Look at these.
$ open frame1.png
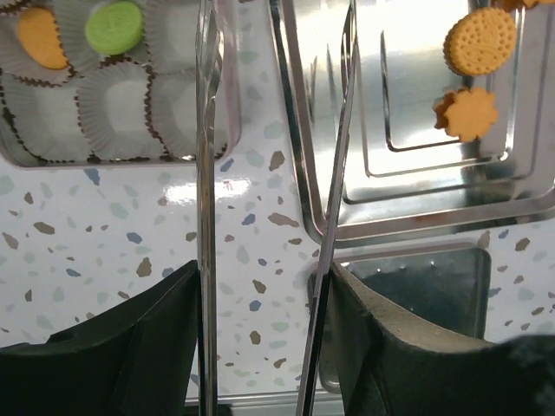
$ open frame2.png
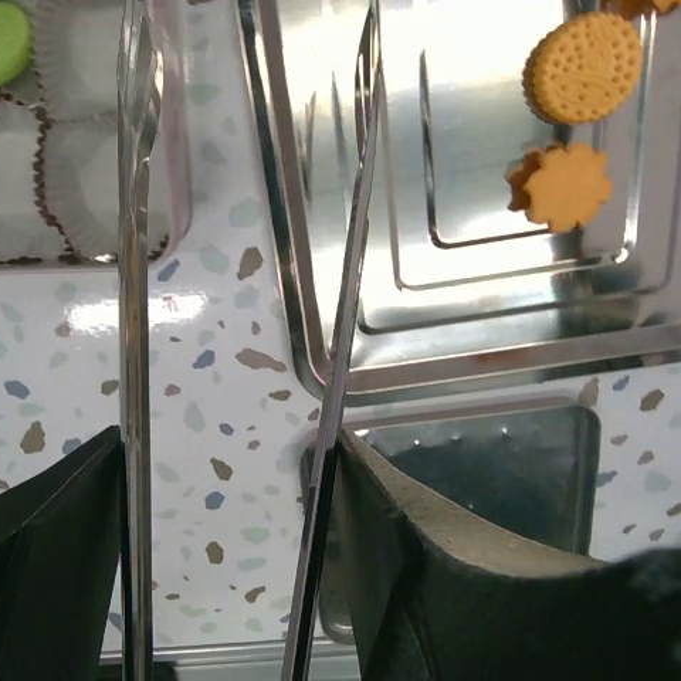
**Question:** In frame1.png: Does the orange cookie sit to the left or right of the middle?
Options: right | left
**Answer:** right

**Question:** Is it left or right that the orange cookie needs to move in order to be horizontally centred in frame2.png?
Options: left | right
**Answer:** left

